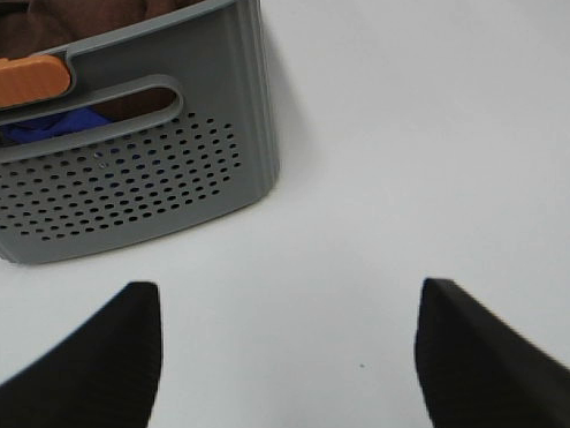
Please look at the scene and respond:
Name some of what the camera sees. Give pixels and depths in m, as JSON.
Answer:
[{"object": "grey basket", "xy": [150, 166], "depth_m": 0.372}]

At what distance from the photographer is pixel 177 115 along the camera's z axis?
1.132 feet

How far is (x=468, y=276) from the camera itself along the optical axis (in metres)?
0.399

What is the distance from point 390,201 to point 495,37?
0.228 metres

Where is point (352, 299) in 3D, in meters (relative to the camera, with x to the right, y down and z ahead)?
(0.047, 0.059, 0.398)

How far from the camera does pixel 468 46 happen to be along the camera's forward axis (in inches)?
21.38

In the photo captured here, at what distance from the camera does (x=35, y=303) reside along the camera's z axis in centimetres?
42.4

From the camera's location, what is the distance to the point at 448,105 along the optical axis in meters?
0.499

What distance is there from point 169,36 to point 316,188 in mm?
199

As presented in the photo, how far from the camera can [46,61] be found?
279 mm

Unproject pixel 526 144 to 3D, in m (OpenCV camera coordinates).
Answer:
(0.197, -0.057, 0.463)

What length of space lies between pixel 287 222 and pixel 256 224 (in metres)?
0.024

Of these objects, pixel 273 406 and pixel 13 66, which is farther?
pixel 273 406

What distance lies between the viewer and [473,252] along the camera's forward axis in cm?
41.0

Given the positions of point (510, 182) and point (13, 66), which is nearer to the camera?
point (13, 66)

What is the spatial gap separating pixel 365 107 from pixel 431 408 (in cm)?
41.8

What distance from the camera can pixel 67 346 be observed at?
9.1cm

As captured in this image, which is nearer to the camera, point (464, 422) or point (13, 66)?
point (464, 422)
